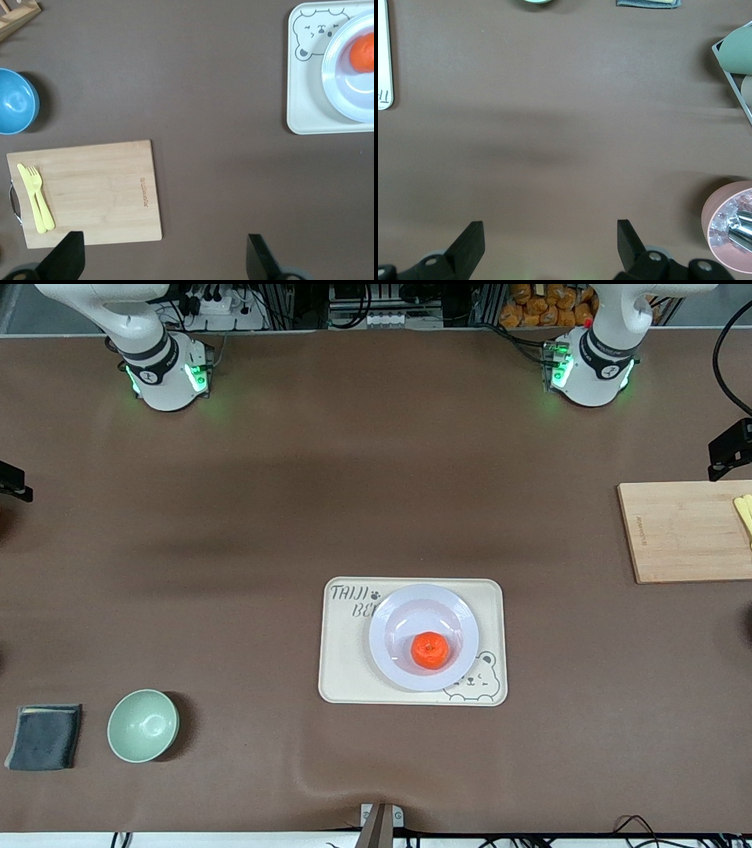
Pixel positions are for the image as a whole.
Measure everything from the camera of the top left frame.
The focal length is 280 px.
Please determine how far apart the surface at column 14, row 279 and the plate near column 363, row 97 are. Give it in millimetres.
Around 675 millimetres, point to point.
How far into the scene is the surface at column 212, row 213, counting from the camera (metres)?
It's about 0.642 metres away.
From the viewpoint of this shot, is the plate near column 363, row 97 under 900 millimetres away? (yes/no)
yes
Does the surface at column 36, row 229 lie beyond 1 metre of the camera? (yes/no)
no
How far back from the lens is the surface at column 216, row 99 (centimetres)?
About 60.1 centimetres.
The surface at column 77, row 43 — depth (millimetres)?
587 millimetres.
